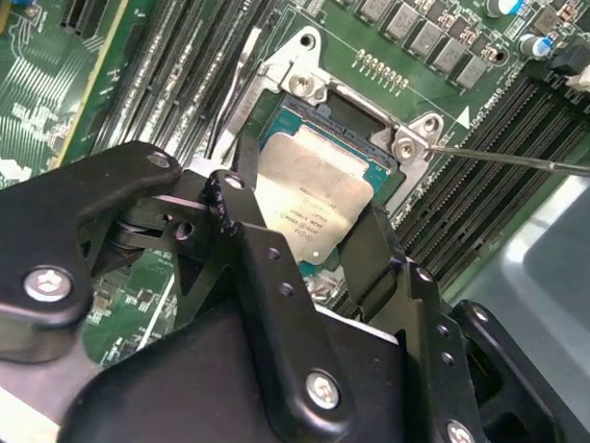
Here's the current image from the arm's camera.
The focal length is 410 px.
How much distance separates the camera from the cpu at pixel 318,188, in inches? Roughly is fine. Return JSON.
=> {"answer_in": 6}
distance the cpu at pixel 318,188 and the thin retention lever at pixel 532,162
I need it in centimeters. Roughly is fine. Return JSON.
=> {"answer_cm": 6}
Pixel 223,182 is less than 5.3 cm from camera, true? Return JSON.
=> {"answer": false}
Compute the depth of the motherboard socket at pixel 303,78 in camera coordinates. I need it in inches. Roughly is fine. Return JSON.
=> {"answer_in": 6}
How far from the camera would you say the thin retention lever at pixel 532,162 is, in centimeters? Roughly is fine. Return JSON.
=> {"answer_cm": 12}
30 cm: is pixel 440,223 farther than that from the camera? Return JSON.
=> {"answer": false}
